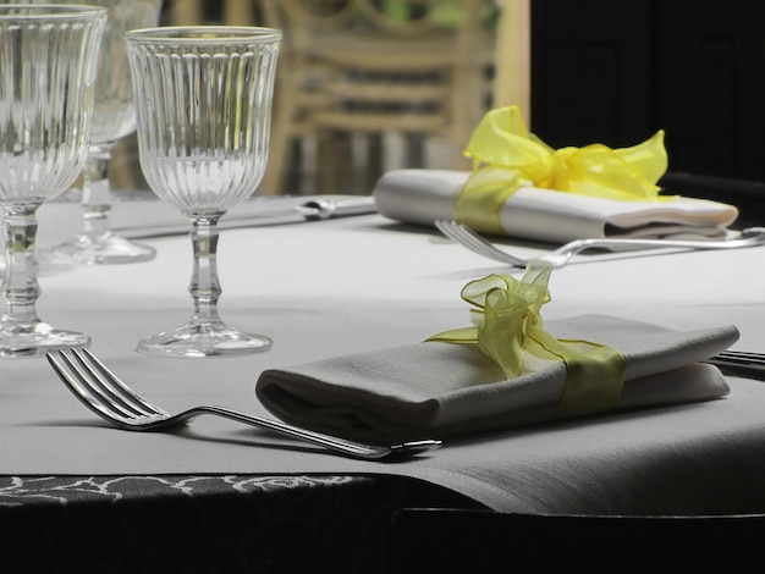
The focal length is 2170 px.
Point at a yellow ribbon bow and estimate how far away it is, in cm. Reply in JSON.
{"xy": [550, 170], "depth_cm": 141.5}
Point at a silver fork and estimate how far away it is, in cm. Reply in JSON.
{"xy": [154, 419], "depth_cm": 89.6}
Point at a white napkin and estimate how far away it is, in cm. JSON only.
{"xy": [483, 385], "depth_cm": 88.8}
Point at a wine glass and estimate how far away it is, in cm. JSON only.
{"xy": [204, 153], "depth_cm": 104.7}
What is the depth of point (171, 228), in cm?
142.9
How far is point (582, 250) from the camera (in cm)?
132.4
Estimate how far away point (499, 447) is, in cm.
87.0
